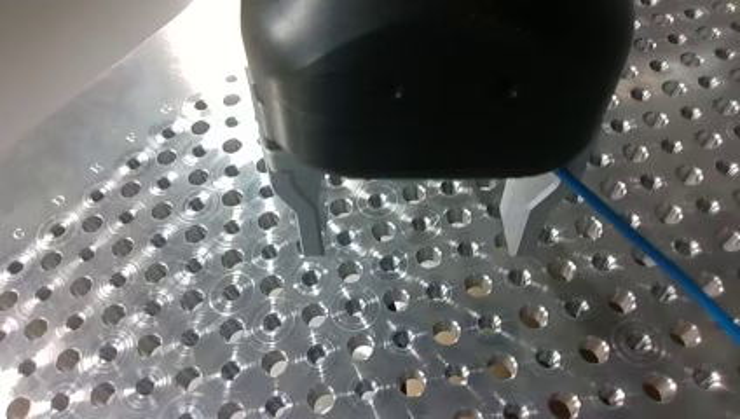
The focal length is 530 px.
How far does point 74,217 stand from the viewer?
21.4 centimetres

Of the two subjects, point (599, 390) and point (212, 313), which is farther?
point (212, 313)

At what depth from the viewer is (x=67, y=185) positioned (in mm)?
223

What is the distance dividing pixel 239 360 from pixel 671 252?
0.147m

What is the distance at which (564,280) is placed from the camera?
0.582 feet

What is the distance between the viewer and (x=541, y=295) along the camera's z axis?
17.4 centimetres

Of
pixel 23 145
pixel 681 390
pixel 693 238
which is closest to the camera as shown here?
pixel 681 390

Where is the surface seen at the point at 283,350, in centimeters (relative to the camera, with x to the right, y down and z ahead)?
(-3.0, 4.1, 17.4)

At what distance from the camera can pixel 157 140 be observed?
0.232 m

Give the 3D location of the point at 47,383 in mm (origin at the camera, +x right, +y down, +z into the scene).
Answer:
(-109, 52, 177)

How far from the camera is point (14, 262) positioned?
0.205 metres

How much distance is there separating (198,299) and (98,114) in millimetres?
116

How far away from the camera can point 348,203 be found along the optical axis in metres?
0.203

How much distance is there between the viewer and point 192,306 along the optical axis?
0.612 feet

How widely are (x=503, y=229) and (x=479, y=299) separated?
0.029 m

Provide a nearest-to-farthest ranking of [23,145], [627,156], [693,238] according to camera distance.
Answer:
[693,238] < [627,156] < [23,145]

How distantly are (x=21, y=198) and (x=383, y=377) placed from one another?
0.171 m

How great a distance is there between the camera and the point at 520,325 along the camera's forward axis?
0.556ft

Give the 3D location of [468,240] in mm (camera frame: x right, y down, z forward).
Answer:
(33, 5, 188)

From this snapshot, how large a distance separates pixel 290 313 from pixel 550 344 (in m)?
0.085

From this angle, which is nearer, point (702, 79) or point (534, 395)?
point (534, 395)

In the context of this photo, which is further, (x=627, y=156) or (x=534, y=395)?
(x=627, y=156)

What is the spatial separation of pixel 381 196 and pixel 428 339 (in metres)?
0.060
